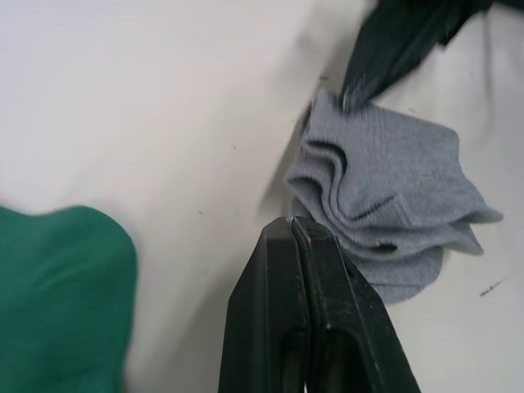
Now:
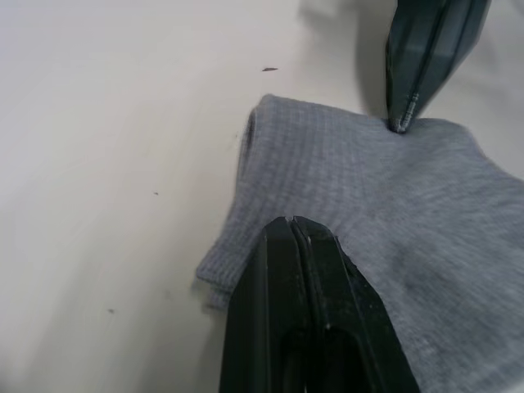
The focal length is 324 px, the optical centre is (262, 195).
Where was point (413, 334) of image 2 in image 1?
[400, 267]
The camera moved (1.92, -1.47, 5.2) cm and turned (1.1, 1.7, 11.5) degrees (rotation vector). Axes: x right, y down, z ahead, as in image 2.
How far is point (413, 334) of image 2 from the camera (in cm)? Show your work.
In image 1: (400, 267)
Lens distortion: small
Corrected for the turn = (400, 267) rotated by (-1.1, -1.7, -11.5) degrees = (401, 245)
Shift in y = 245 - 334 = -89 px
Pixels from centre = 245 - 195 = 50 px
Depth = (focal length × move down - pixels from centre × move ahead) / shift = (324 × (-1.47) - 50 × 5.2) / (-89) = (-476.28 - 260) / (-89) = -736.28 / (-89) = 8.3 cm
